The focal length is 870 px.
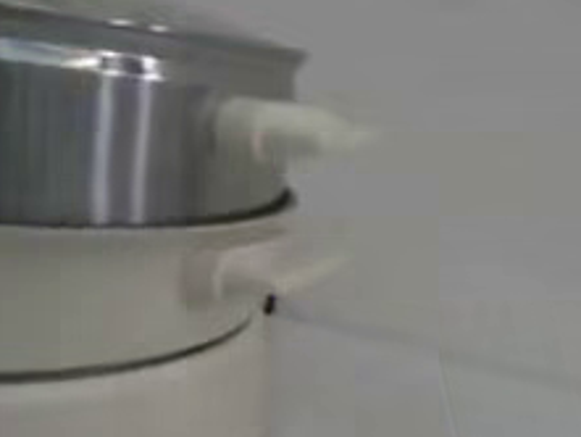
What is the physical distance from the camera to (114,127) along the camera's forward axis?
32.9 cm

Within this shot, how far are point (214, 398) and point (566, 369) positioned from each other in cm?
35.9

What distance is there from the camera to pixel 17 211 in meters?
0.319

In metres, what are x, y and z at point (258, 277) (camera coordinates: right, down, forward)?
(-0.011, 0.024, 0.359)

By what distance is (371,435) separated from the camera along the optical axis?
529 millimetres

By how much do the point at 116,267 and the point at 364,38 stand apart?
41.0 cm

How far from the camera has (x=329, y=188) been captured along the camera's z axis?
2.330ft

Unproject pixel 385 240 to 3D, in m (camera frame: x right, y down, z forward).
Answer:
(0.078, 0.018, 0.698)

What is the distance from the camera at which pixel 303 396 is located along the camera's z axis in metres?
0.582

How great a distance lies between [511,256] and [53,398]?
41.3cm

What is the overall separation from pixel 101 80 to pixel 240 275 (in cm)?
9.1

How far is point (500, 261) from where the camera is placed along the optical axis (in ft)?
2.179

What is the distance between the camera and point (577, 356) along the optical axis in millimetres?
650

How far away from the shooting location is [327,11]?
707mm

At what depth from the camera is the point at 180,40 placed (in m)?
0.343

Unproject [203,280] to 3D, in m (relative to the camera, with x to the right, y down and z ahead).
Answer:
(-0.033, 0.025, 0.359)

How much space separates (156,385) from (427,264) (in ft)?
1.181
